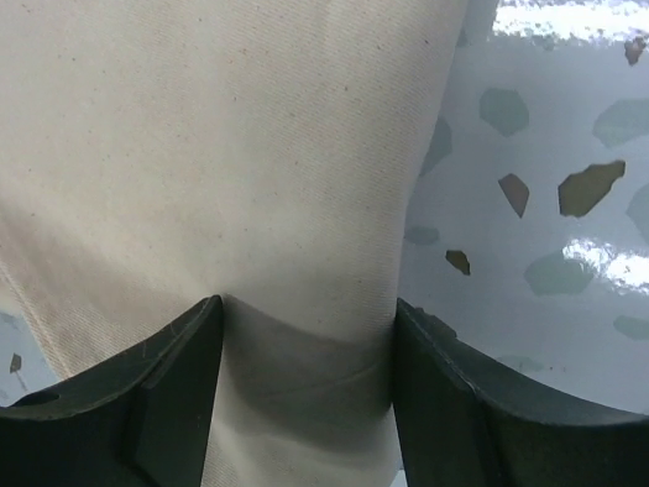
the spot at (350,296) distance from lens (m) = 0.127
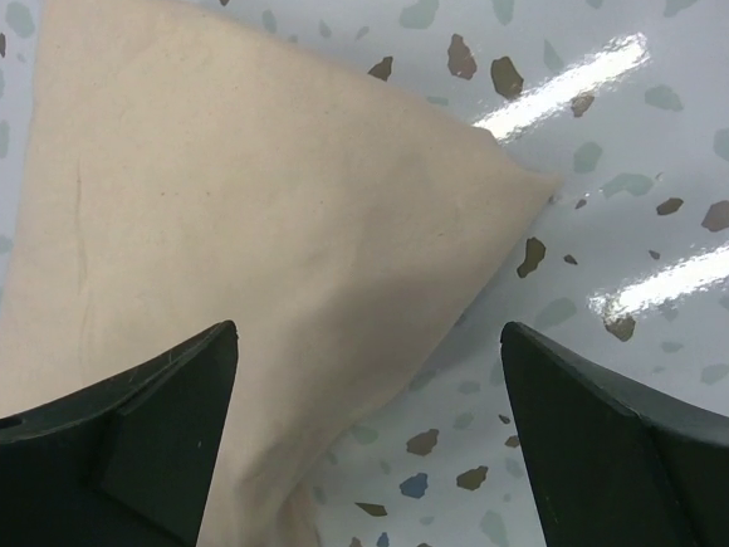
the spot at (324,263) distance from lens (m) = 0.181
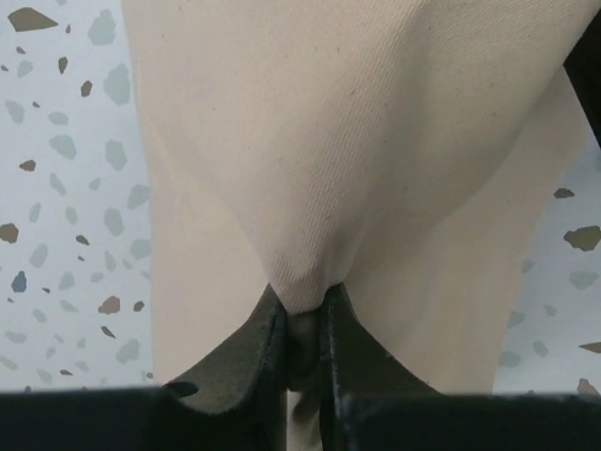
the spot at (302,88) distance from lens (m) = 0.105
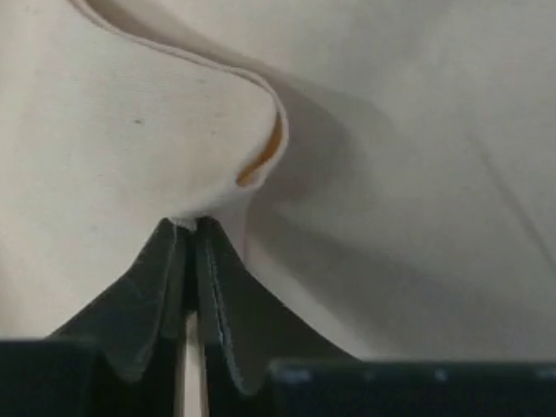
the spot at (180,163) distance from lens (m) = 0.150
